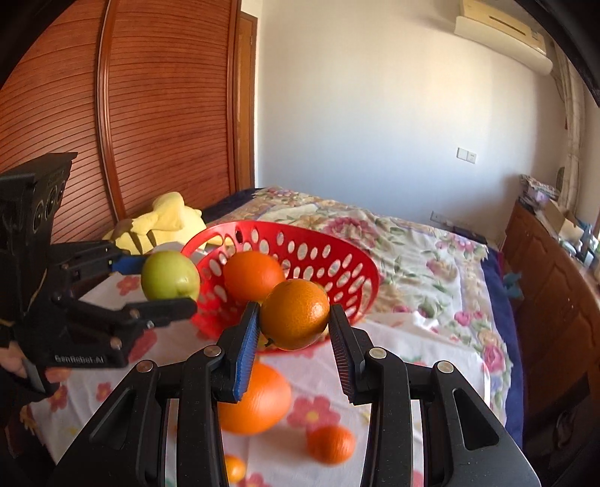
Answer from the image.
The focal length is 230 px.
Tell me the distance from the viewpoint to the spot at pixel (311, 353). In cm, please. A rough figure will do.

27

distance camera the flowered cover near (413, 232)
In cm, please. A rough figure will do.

108

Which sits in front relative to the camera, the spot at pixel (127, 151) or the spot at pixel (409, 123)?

spot at pixel (127, 151)

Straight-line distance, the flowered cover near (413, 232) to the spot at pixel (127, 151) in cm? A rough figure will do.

134

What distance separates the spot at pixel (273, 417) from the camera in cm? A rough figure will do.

16

